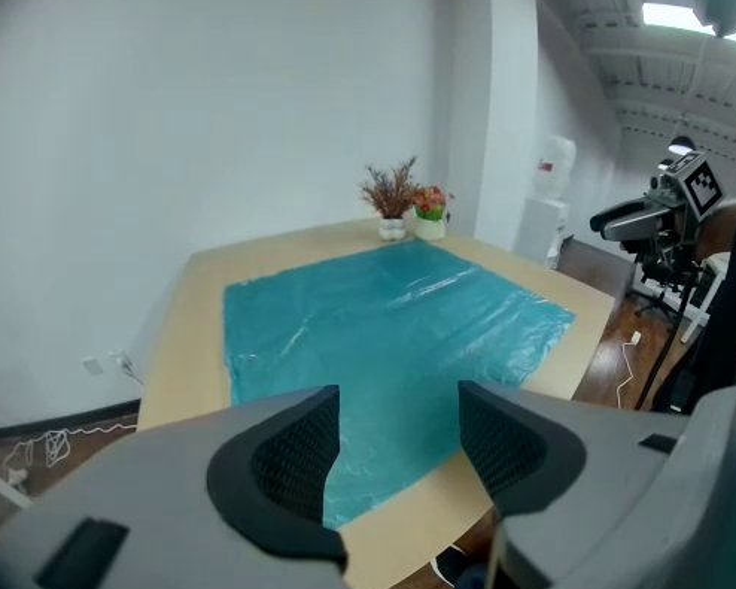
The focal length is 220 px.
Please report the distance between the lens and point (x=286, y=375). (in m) Point (x=286, y=375) has a depth from the camera of 0.337 m.
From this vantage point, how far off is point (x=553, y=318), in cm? Point (x=553, y=318) lies at roughly 39.2 cm from the camera.
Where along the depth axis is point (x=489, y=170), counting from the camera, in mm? The distance from the camera to point (x=489, y=170) is 978 mm.
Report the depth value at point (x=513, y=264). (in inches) Point (x=513, y=264) sits 23.7 in from the camera.
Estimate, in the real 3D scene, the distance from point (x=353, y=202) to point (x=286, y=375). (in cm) The distance of point (x=353, y=202) from point (x=286, y=375) is about 86.0 cm.
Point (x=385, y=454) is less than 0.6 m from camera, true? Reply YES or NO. YES
